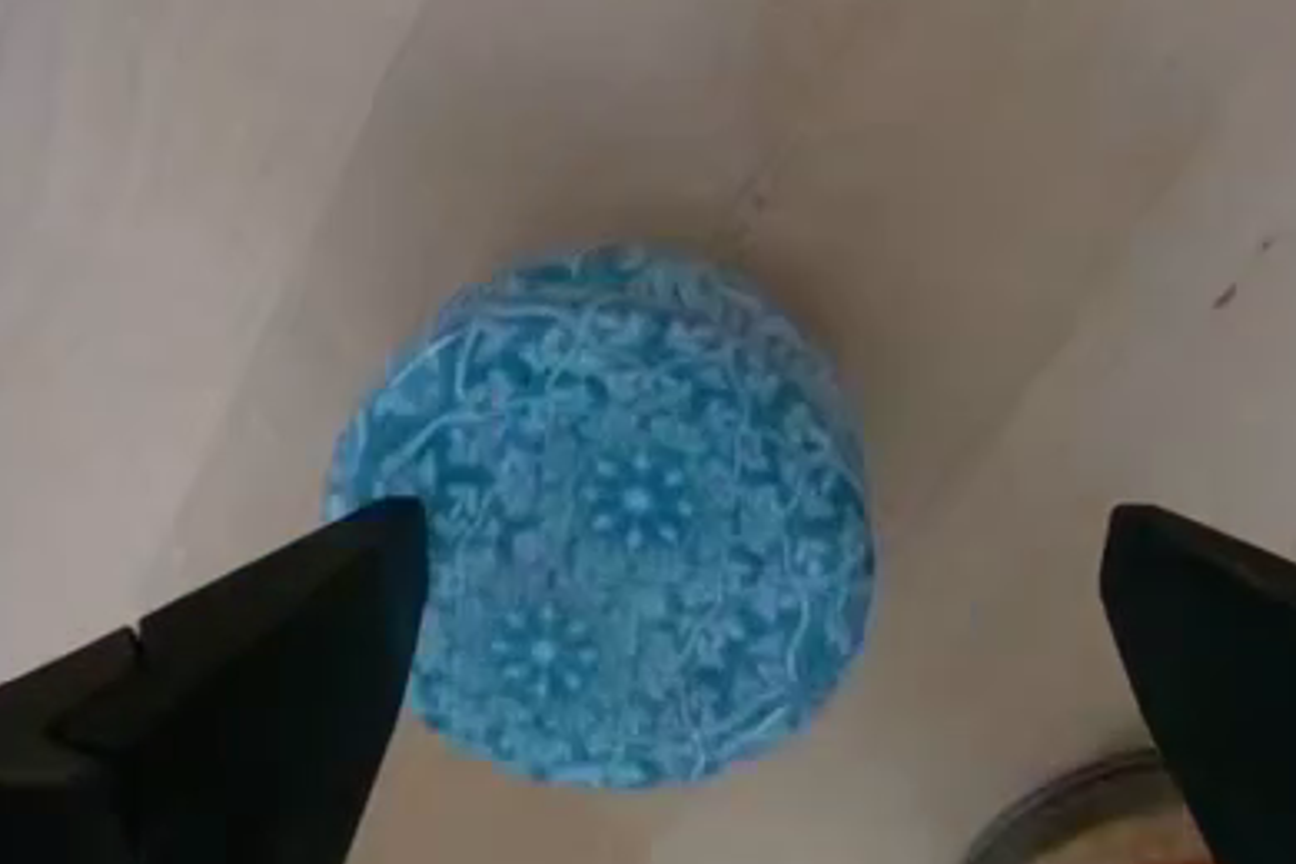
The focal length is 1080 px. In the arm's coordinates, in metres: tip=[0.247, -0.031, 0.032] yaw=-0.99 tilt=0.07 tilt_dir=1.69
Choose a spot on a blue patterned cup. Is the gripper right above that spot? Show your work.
Blue patterned cup: at (599, 516)
Going straight down, the gripper lands at: (759, 514)
Gap right in the image: about -0.017 m
Gap up in the image: about -0.001 m
Image right, in the arm's axes = (cos(yaw), sin(yaw)) = (cos(-0.99), sin(-0.99)) = (0.549, -0.836)
Image up, in the arm's axes = (-sin(yaw), cos(yaw)) = (0.836, 0.549)
Move = gap right * image right + gap up * image up = -0.017 * (0.549, -0.836) + (-0.001) * (0.836, 0.549) = (-0.010, 0.014) m
Goal = tip + move = (0.247, -0.031) + (-0.010, 0.014) = (0.237, -0.017) m
Distance to move = sqrt((-0.010)^2 + 0.014^2) = 0.017 m
Lined up (within 0.02 m)? 0.017 < 0.02, so yes
